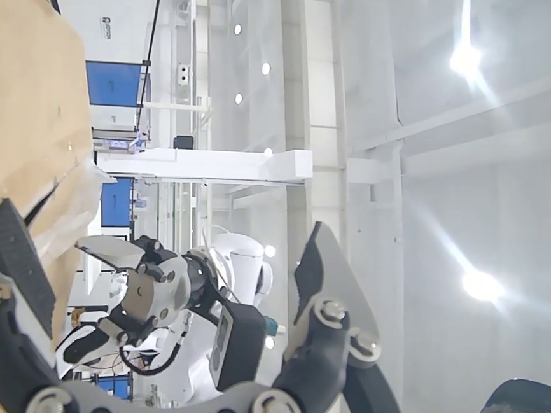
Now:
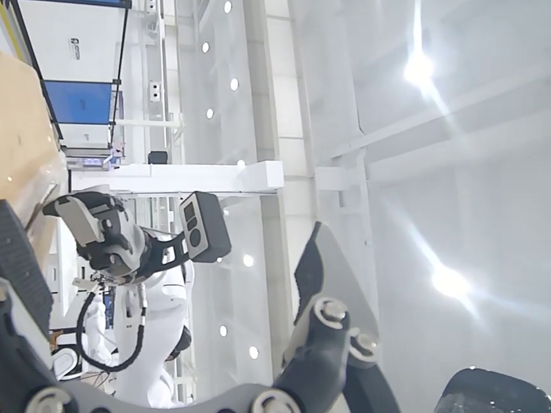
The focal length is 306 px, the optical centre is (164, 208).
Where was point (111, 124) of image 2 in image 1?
[138, 106]
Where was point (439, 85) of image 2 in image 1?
[487, 75]
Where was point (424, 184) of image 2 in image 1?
[463, 181]
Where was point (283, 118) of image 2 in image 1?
[317, 105]
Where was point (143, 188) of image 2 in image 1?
[167, 173]
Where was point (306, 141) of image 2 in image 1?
[340, 131]
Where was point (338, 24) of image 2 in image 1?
[381, 7]
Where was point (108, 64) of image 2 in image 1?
[138, 45]
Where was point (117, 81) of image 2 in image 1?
[147, 62]
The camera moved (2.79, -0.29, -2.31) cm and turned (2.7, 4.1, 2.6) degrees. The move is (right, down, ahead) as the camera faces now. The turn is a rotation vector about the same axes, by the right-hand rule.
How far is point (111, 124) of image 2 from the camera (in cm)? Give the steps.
Same point in image 1: (138, 106)
Lens distortion: small
With the camera's turn undone = (138, 106) rotated by (-2.7, -4.1, -2.6) degrees = (112, 123)
Shift in x = 112 - 111 = 1 px, too small to triangulate
Estimated depth ≈ 494.5 cm
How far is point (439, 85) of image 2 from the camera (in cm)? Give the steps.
Same point in image 1: (487, 75)
Lens distortion: too large to triangulate
Estimated depth ≈ 366.8 cm
